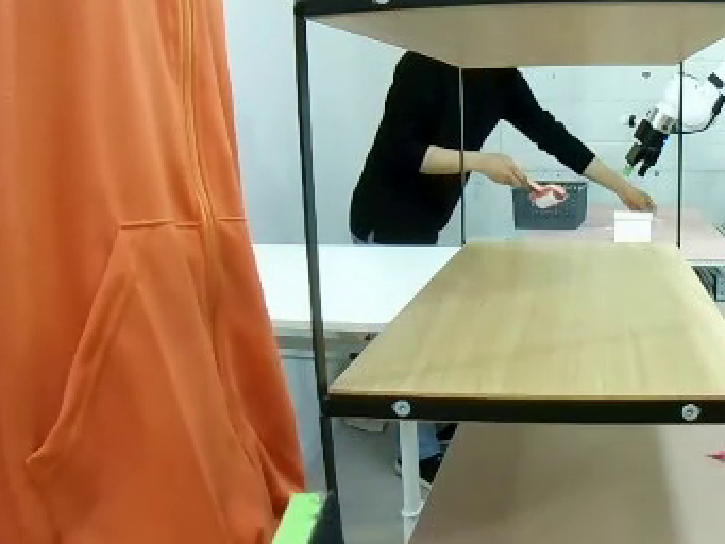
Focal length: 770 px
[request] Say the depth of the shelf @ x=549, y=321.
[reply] 42.5cm
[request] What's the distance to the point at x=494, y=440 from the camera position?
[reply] 65.0cm
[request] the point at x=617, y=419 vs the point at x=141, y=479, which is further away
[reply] The point at x=141, y=479
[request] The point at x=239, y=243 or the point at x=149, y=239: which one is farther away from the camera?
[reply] The point at x=239, y=243
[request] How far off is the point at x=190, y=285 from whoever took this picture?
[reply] 53.2cm
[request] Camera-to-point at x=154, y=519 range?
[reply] 48.6cm
